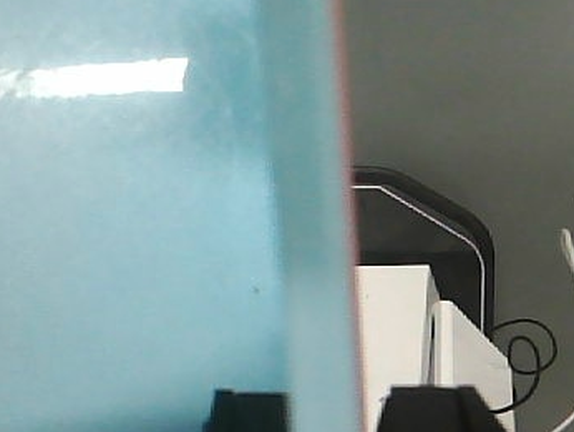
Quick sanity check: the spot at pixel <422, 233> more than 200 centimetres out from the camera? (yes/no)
No.
